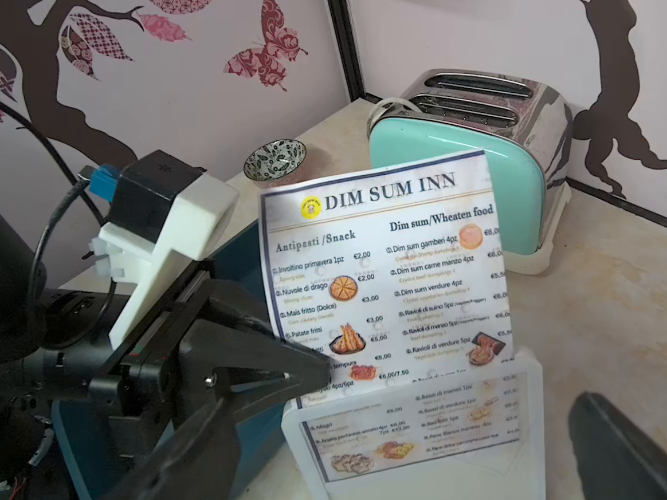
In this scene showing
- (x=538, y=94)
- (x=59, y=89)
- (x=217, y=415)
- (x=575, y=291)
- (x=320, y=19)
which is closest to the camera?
(x=217, y=415)

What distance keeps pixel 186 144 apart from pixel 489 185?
0.747 meters

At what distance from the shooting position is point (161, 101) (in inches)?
30.14

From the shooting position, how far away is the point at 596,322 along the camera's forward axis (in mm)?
432

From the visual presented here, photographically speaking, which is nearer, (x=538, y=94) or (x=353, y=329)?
(x=353, y=329)

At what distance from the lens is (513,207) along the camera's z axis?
16.90 inches

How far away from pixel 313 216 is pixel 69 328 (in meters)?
0.147

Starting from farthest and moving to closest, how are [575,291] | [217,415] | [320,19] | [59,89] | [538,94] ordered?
[320,19] → [59,89] → [575,291] → [538,94] → [217,415]

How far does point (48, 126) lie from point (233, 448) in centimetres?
76.6

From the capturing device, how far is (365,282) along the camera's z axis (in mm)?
230

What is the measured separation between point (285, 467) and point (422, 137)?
378mm

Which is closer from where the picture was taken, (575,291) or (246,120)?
(575,291)

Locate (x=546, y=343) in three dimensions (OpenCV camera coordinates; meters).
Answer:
(0.257, 0.104, 0.437)

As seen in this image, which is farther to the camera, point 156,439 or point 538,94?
point 538,94

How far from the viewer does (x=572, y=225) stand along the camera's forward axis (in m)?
0.524

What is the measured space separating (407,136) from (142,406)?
0.375m

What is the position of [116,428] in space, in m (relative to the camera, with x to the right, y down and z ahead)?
(-0.101, 0.078, 0.220)

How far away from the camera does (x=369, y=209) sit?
0.219 m

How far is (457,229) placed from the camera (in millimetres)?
214

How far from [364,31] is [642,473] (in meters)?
0.913

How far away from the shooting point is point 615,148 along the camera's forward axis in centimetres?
52.0

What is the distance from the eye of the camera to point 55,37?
2.129ft

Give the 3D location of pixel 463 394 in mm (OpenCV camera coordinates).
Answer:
(84, 85, 244)
